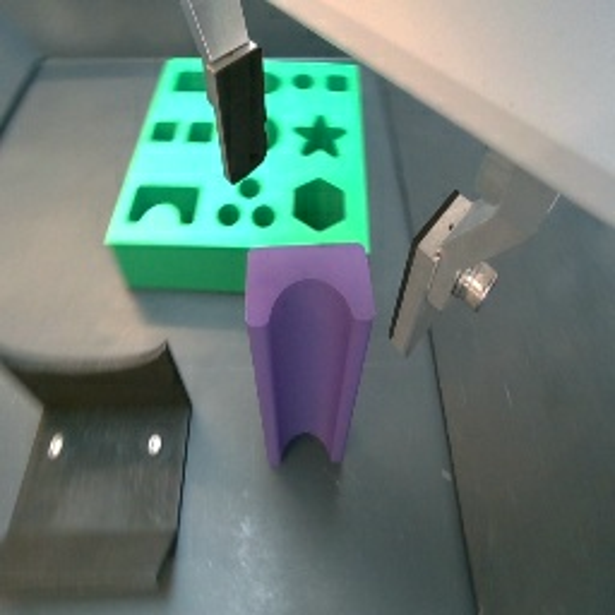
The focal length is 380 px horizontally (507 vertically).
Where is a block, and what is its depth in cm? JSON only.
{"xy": [176, 222], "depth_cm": 33.2}
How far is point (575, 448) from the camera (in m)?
0.23
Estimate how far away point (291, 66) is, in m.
0.45
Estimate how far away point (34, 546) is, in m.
0.25
